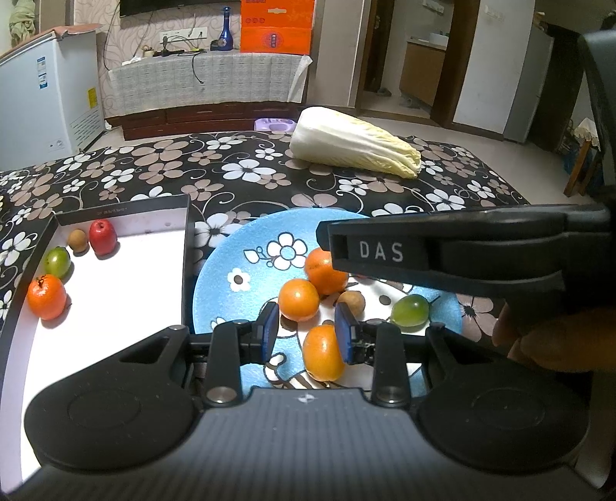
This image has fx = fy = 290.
point-to-point distance the blue plate @ 246,251–the black-rimmed tray @ 188,246: 5 cm.
measured depth of the black-rimmed tray @ 188,246: 23 cm.
farther of the blue plate @ 246,251 and the cabbage @ 354,142: The cabbage.
the red fruit @ 102,237 vs pixel 263,322 nearer: Pixel 263,322.
pixel 256,49 distance from lens: 138 cm.
the green fruit @ 410,310 camera distance: 21 cm.
foreground pick, the flowered counter @ 161,169 vs pixel 448,269: Pixel 448,269.
